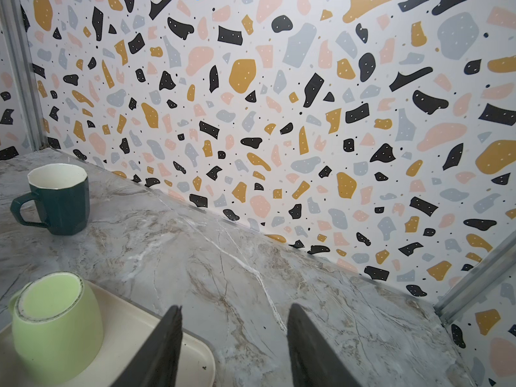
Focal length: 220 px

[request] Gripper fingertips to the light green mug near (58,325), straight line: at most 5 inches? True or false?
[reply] False
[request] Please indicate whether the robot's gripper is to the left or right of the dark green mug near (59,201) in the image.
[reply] Right
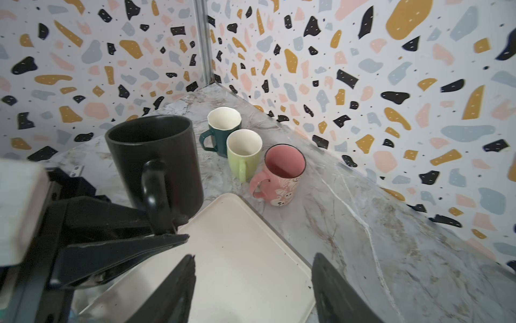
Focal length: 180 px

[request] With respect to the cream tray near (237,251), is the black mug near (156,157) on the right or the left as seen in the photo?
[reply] Left
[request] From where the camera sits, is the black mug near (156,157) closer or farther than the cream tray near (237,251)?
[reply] Closer
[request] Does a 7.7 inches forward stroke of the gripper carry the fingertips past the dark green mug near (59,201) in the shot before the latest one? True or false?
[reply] False
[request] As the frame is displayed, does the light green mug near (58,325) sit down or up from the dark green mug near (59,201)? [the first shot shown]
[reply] Down
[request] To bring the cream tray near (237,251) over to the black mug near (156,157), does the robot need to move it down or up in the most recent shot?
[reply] Up
